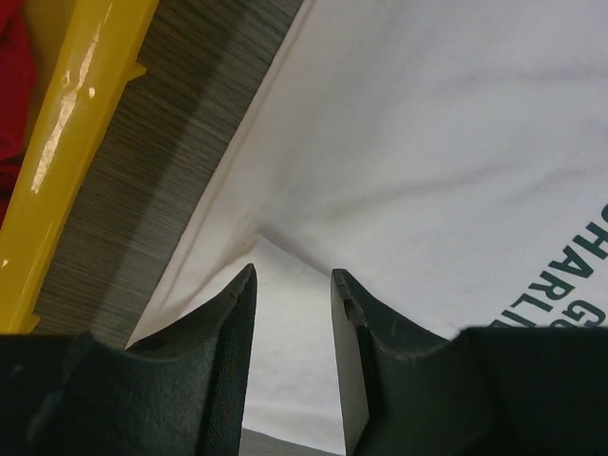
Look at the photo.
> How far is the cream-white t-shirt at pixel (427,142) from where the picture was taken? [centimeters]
16.2 cm
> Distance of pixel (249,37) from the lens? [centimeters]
13.5 cm
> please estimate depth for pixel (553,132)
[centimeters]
16.8 cm
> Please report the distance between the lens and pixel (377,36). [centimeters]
13.9 cm
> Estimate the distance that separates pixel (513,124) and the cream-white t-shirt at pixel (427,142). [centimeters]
3.9 cm
